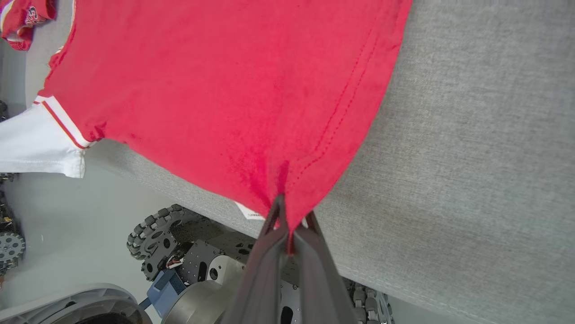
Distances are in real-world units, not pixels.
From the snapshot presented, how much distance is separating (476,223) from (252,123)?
0.514ft

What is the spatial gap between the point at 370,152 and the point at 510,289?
108 millimetres

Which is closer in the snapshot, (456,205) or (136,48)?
(456,205)

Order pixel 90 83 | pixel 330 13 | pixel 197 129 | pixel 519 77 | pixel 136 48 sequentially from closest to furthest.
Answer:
pixel 519 77, pixel 330 13, pixel 197 129, pixel 136 48, pixel 90 83

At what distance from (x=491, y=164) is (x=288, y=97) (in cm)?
12.8

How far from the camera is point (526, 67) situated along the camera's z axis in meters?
0.110

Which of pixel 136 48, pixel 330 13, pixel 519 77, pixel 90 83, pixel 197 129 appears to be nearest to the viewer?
pixel 519 77

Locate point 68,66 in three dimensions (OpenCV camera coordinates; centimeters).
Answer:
(-26.9, -13.8, 25.7)

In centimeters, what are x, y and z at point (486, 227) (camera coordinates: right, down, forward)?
(11.1, 2.7, 12.1)

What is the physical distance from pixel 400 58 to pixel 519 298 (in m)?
0.152

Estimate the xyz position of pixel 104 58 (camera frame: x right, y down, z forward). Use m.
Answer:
(-0.200, -0.131, 0.232)

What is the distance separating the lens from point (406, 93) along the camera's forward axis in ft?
0.440

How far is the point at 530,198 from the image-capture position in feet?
0.367

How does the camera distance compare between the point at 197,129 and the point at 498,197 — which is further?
the point at 197,129

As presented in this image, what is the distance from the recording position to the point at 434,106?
128 mm

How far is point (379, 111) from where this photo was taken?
0.141 metres

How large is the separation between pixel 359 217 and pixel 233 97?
13.1cm

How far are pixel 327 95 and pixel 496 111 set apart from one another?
93mm

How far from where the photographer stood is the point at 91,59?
24.1 centimetres

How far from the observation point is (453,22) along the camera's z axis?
12.2 centimetres

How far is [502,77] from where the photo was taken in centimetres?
11.4

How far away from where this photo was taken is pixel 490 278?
12.1 centimetres

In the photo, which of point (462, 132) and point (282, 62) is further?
point (282, 62)
